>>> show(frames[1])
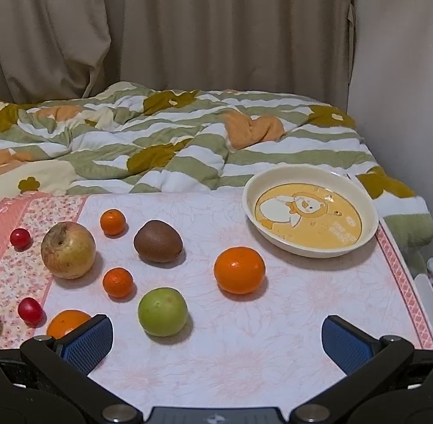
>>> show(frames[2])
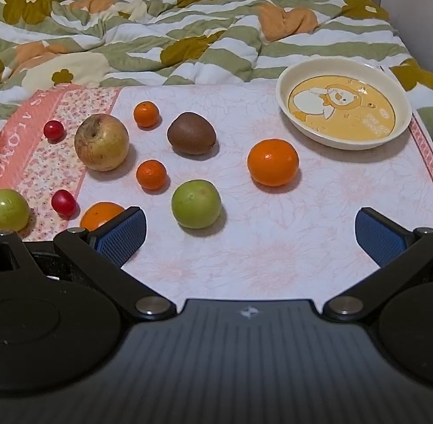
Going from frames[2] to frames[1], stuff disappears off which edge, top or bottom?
bottom

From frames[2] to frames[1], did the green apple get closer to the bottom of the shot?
yes

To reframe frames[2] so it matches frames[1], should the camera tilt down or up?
up

